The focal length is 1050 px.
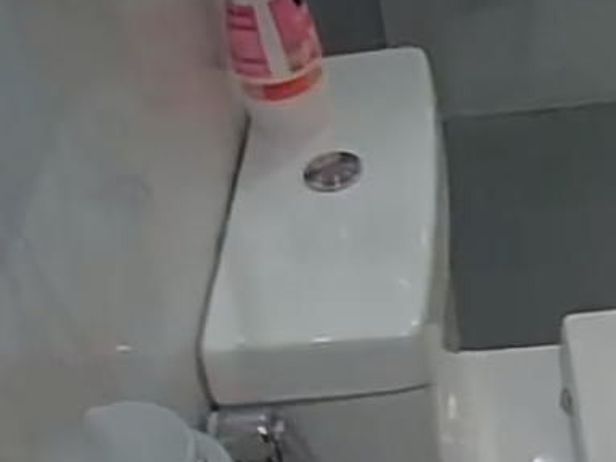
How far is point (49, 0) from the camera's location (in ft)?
2.38

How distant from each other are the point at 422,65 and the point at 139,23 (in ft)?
1.08

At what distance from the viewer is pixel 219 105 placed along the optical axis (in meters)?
0.86

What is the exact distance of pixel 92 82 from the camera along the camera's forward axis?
752 millimetres

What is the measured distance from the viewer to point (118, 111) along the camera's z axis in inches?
30.03

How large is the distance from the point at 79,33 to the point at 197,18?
118 millimetres

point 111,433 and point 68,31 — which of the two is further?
point 68,31

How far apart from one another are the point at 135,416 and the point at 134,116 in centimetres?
41.1

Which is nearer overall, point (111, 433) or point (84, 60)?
point (111, 433)

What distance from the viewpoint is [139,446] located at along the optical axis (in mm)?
393

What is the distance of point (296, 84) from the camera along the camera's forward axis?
893 millimetres

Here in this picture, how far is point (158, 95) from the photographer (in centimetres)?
81.1

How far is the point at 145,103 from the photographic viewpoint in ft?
2.61

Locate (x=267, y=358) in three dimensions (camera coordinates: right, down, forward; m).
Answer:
(-0.027, 0.087, 0.713)

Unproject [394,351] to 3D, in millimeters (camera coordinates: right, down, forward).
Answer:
(60, 83, 715)

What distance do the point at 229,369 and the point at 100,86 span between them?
217mm

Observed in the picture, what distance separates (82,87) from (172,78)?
95 mm

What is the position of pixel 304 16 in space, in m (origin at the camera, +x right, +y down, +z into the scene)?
(-0.001, -0.168, 0.846)

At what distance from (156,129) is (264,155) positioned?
124 millimetres

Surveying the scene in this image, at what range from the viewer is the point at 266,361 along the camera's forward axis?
2.340 feet
